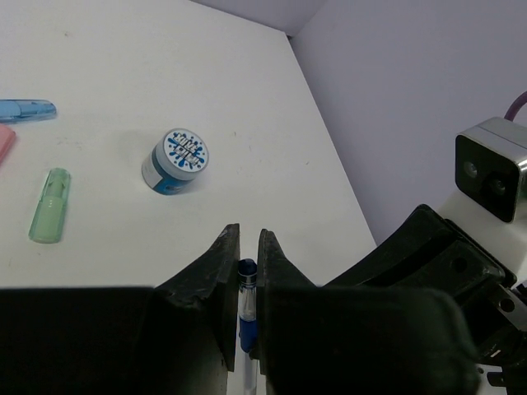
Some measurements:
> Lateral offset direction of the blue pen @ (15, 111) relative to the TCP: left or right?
Relative to the end effector, the blue pen @ (15, 111) falls on the left.
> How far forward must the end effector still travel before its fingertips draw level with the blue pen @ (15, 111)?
Along the gripper's pointing direction, the blue pen @ (15, 111) lies ahead of the fingertips by 0.210 metres.
